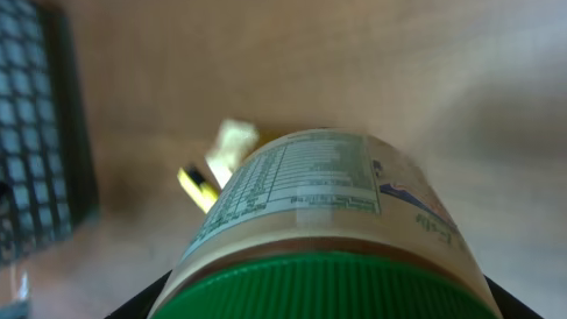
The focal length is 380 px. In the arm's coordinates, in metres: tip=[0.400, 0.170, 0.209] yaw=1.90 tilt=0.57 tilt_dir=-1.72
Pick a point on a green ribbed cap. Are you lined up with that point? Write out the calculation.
Green ribbed cap: at (348, 307)
Spot straight below the gripper: (476, 154)
Error right in the picture ≈ 0.021 m (measured parallel to the ground, though from here the point appears left of the landing spot)
Error up in the picture ≈ 0.018 m (measured parallel to the ground, though from here the point appears below the landing spot)
Picture right, in the arm's axes = (cos(yaw), sin(yaw)) = (cos(1.90), sin(1.90)) = (-0.323, 0.946)
Picture up, in the arm's axes = (-sin(yaw), cos(yaw)) = (-0.946, -0.323)
Move = error right × picture right + error up × picture up = 0.021 × (-0.323, 0.946) + 0.018 × (-0.946, -0.323) = (-0.024, 0.014) m
Target = tip + move = (0.400, 0.170) + (-0.024, 0.014) = (0.376, 0.184) m
Length of the move = √((-0.024)² + 0.014²) = 0.028 m
Lined up (within 0.02 m)? 0.028 ≥ 0.02, so no
